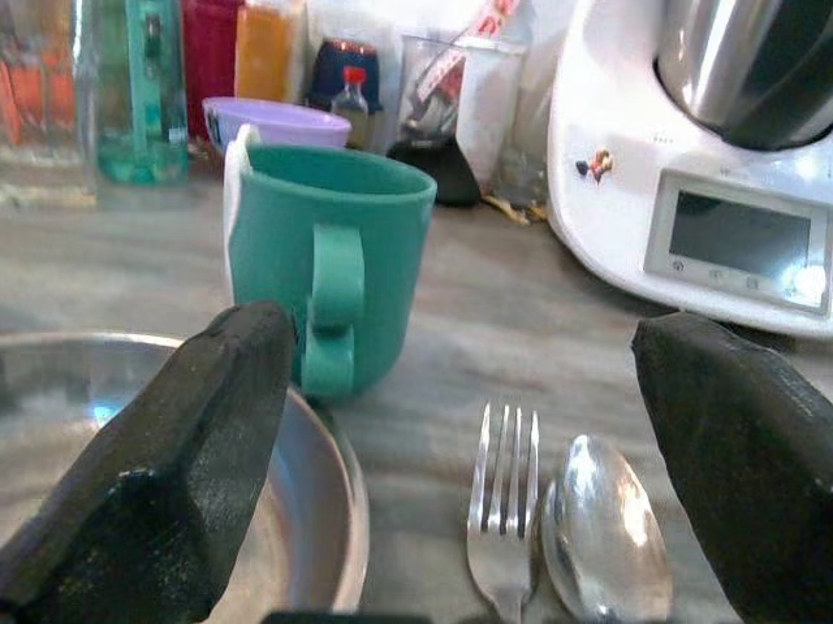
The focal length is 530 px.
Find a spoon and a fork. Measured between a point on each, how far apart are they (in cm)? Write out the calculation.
Spoon: at (604, 523), depth ≈ 17.1 cm
Fork: at (500, 558), depth ≈ 16.1 cm
Gap across the image ≈ 3.6 cm
Depth gap = 17.1 - 16.1 = 1.0 cm
Straight-line distance = √(gap across the image² + depth gap²) = √(3.6² + 1.0²) = 3.7 cm
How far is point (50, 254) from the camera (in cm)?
30.2
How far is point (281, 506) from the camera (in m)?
0.154
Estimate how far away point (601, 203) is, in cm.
38.3
